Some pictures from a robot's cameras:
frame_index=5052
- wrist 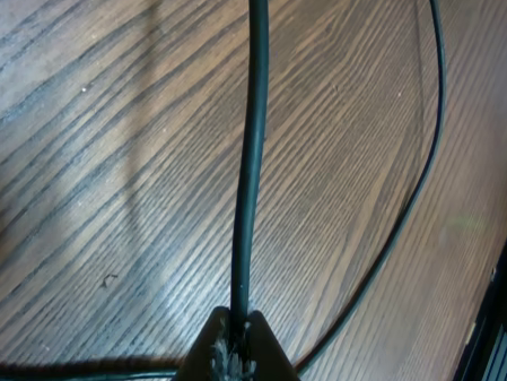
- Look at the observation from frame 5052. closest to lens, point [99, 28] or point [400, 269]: point [99, 28]
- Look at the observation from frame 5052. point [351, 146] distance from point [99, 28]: 14.1 centimeters
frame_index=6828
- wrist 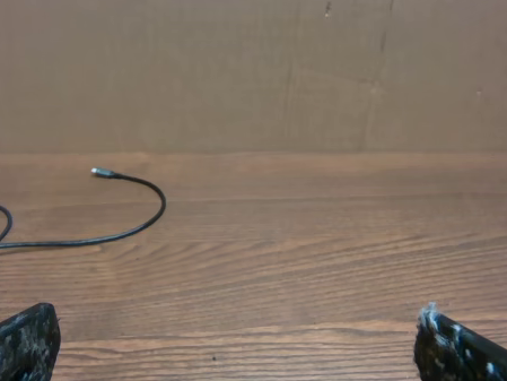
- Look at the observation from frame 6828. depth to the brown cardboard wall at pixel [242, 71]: 57.1 centimeters
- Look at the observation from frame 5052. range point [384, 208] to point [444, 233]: 8.4 centimeters
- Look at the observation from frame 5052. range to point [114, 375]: 13.2 centimeters
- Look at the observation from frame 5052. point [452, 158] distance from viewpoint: 28.5 centimeters
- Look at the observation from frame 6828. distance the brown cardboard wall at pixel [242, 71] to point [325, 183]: 21.5 centimeters
